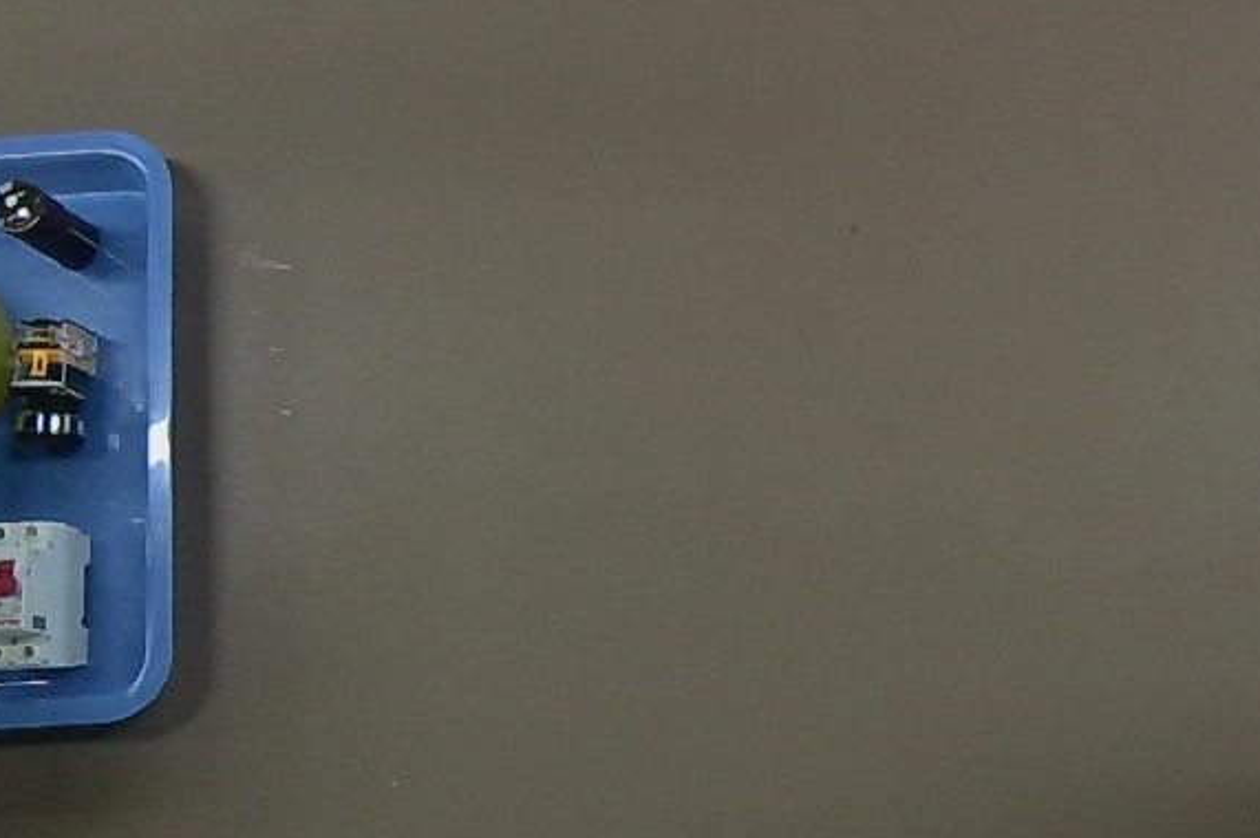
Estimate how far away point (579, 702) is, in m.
0.85
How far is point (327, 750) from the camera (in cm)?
84.7
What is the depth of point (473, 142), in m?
0.88
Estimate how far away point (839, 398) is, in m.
0.87
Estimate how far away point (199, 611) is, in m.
0.85
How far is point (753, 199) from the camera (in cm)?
88.0
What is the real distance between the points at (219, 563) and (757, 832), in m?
0.34
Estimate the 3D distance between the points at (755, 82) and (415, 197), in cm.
21.0
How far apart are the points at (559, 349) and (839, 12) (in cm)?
25.8
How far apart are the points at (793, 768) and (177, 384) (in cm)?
40.5
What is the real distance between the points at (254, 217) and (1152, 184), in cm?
52.2
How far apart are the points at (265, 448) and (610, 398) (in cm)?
19.8
